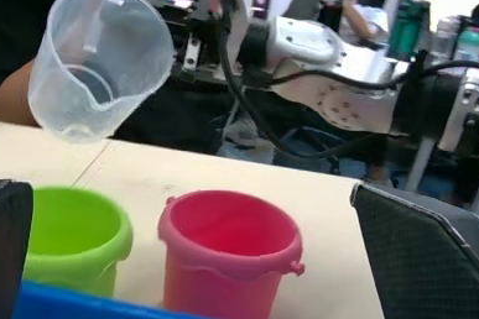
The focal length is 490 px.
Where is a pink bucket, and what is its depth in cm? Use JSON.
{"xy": [207, 229], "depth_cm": 41.9}
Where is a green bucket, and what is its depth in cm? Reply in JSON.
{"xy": [74, 263], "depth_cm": 32.6}
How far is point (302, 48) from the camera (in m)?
0.383
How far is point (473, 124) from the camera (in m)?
0.353
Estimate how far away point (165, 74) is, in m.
0.382
